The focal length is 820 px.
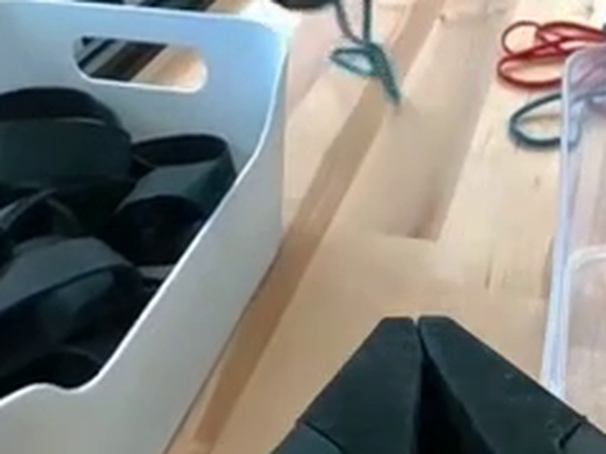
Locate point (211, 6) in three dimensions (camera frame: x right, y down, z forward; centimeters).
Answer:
(-5.6, -13.6, 50.8)

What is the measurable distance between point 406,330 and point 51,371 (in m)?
0.143

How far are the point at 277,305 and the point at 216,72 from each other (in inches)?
3.45

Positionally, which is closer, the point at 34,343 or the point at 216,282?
the point at 34,343

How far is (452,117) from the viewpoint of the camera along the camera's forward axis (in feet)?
1.264

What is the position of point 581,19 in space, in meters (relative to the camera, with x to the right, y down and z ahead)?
(0.162, -0.120, 0.465)

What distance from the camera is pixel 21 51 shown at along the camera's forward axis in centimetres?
32.3

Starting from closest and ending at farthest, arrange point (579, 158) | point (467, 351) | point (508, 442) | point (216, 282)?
point (508, 442) < point (467, 351) < point (216, 282) < point (579, 158)

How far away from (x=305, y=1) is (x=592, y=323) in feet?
0.528

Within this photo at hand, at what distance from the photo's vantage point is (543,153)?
358 millimetres

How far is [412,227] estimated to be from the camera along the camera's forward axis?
32.2 centimetres

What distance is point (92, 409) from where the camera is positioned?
0.620 feet

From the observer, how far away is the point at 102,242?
0.231m

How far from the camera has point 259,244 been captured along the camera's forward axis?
282 millimetres

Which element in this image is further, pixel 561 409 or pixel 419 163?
pixel 419 163

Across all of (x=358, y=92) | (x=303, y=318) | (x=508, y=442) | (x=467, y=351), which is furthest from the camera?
(x=358, y=92)

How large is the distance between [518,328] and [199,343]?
0.106 metres

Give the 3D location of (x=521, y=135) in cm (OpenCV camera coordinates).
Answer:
(9.9, -4.1, 36.7)

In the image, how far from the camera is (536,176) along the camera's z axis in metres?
0.344

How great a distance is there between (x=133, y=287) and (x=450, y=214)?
0.474 feet

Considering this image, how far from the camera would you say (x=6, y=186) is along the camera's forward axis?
0.848 ft

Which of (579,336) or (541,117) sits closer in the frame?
(579,336)

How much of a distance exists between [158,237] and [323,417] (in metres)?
0.180
